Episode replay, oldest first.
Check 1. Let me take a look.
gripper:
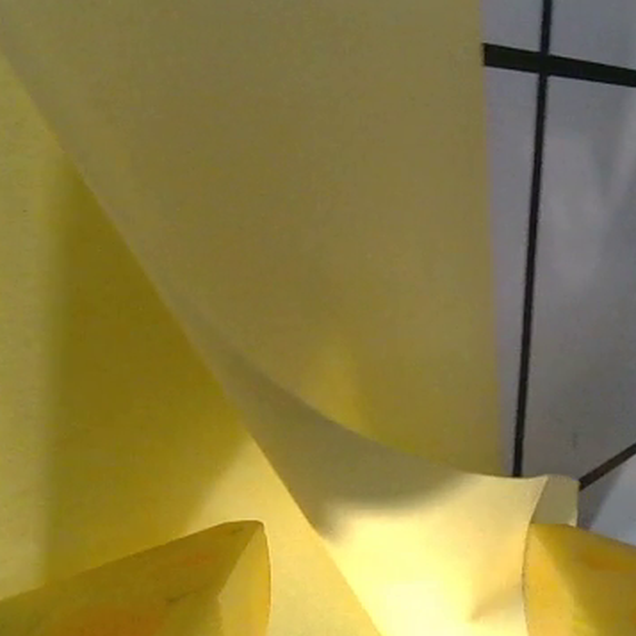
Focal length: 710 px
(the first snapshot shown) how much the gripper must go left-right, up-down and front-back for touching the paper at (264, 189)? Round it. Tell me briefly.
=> You'd move 2 centimetres left, 4 centimetres up and 2 centimetres forward.
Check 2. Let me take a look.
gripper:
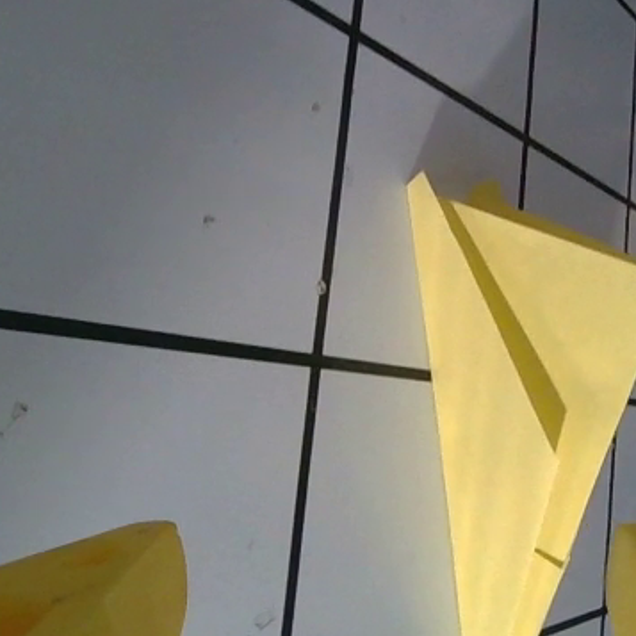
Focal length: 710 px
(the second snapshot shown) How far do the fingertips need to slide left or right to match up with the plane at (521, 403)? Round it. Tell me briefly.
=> Estimate: 4 centimetres right.
